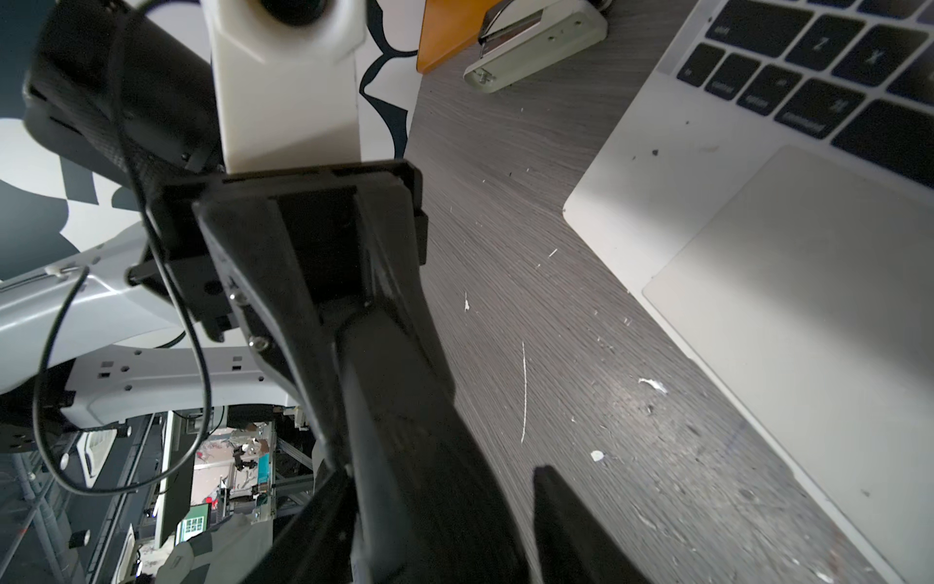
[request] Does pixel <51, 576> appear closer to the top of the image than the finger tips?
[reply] no
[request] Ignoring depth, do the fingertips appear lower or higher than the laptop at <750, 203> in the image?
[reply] lower
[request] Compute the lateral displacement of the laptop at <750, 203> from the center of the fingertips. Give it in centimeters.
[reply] 14.0 cm right
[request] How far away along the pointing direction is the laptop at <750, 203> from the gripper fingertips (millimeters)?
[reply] 94 mm
